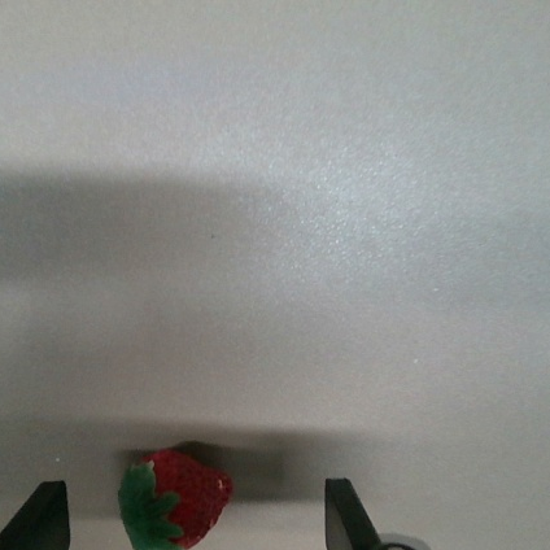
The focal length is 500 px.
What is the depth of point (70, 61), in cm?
14.5
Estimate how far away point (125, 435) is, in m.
0.17
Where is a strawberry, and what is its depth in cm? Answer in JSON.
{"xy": [173, 498], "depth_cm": 15.5}
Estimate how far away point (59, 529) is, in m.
0.14
